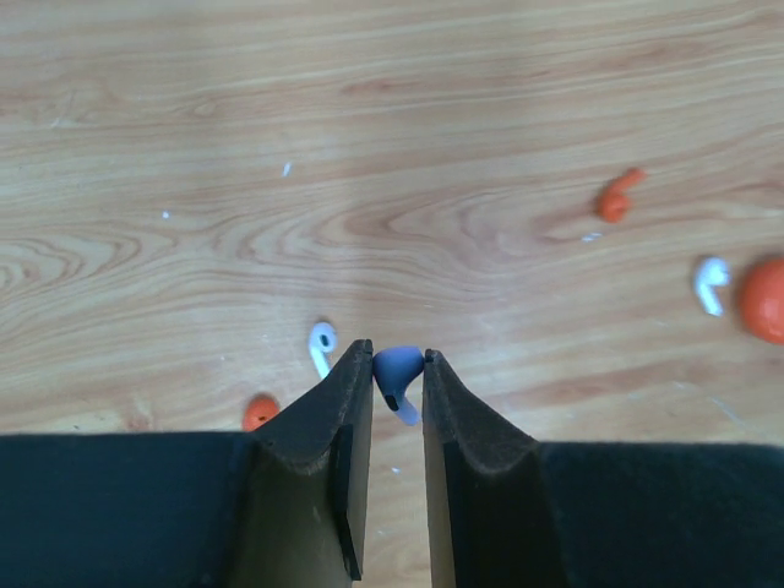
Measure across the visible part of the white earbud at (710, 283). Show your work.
Actual size ≈ 3.0 cm
Opposite edges: (705, 309), (717, 257)
Size in the image = √((717 - 705)² + (309 - 257)²) = 53 px
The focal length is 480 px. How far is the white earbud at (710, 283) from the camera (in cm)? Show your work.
Distance from the camera = focal length · actual size / size in the image = 480 · 3.0 / 53 = 27.2 cm
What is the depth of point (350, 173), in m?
0.244
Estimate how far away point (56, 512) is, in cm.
3.0
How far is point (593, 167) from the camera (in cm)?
25.5
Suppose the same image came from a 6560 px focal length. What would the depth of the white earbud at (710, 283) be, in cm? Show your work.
Distance from the camera = focal length · actual size / size in the image = 6560 · 3.0 / 53 = 371.3 cm
